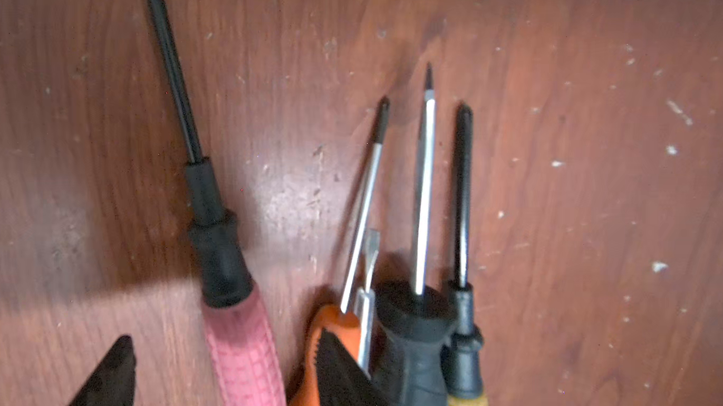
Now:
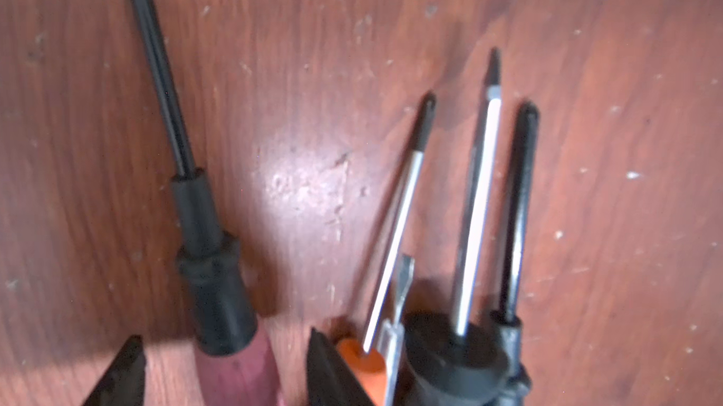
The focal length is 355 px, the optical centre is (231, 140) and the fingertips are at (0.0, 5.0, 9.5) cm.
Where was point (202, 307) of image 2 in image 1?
[207, 268]
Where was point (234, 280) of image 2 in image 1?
[234, 247]
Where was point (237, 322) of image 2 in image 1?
[236, 280]
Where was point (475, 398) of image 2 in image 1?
[432, 343]
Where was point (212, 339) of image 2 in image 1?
[215, 294]
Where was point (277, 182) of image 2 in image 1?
[267, 170]
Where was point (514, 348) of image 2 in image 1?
[468, 310]
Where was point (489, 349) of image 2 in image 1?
[444, 307]
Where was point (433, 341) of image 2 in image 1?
[398, 301]
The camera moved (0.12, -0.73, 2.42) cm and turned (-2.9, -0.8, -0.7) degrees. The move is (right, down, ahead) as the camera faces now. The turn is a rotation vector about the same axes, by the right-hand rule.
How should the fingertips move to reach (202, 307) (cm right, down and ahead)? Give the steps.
Same point in image 1: (207, 268)
Lens distortion: small
With the camera's turn undone = (207, 268) rotated by (2.9, 0.8, 0.7) degrees = (211, 248)
Shift in y = 248 - 307 = -59 px
Pixels from centre = 248 - 140 = 108 px
Depth = (focal length * move down - pixels from centre * move ahead) / shift = (355 * (-0.73) - 108 * 2.42) / (-59) = (-259.15 - 261.36) / (-59) = -520.51 / (-59) = 8.8 cm
Right of the camera ≈ -0.7 cm
Down from the camera ≈ 3.9 cm
From the fingertips = (right, down, depth) - fingertips = (-0.7, 3.9, 8.8) - (0.0, 5.0, 9.5) = (-0.7, -1.1, -0.7) cm
Between the fingers? maybe
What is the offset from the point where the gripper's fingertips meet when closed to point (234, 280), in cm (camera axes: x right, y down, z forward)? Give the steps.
Same point in image 1: (234, 247)
Lens distortion: small
With the camera's turn undone = (234, 247) rotated by (2.9, 0.8, 0.7) degrees = (238, 228)
Shift in y = 228 - 280 = -52 px
Pixels from centre = 228 - 140 = 88 px
Depth = (focal length * move down - pixels from centre * move ahead) / shift = (355 * (-0.73) - 88 * 2.42) / (-52) = (-259.15 - 212.96) / (-52) = -472.11 / (-52) = 9.1 cm
Right of the camera ≈ 0.1 cm
Down from the camera ≈ 3.4 cm
From the fingertips = (right, down, depth) - fingertips = (0.1, 3.4, 9.1) - (0.0, 5.0, 9.5) = (0.1, -1.6, -0.4) cm
Between the fingers? maybe
